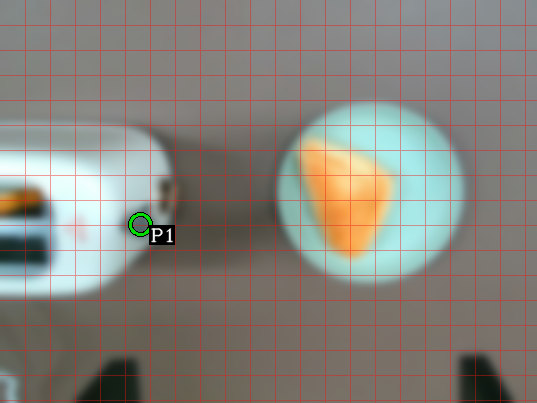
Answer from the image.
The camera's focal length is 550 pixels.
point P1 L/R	left
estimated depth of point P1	19 inches
